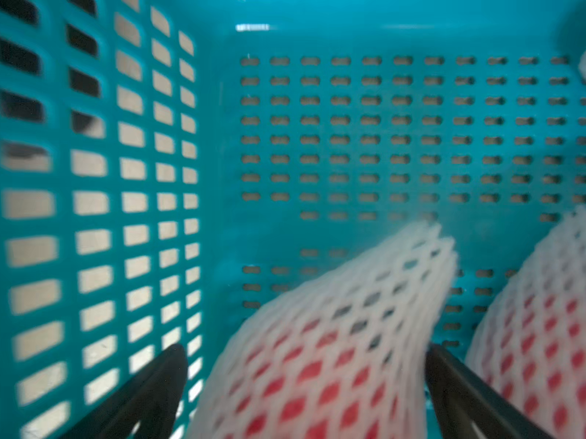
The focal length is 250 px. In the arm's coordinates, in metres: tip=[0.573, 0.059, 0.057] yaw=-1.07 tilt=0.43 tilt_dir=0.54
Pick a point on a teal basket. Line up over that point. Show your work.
Teal basket: pixel (192, 148)
Spot straight below the gripper: (306, 317)
Error right in the picture: about -0.051 m
Error up in the picture: about 0.079 m
Picture right, in the arm's axes = (cos(yaw), sin(yaw)) = (cos(-1.07), sin(-1.07)) = (0.480, -0.877)
Picture up, in the arm's axes = (-sin(yaw), cos(yaw)) = (0.877, 0.480)
Move = error right * picture right + error up * picture up = -0.051 * (0.480, -0.877) + 0.079 * (0.877, 0.480) = (0.045, 0.083) m
Target = tip + move = (0.573, 0.059) + (0.045, 0.083) = (0.618, 0.142) m
Length of the move = sqrt(0.045^2 + 0.083^2) = 0.094 m
Already lined up (within 0.02 m)? 0.094 >= 0.02, so no
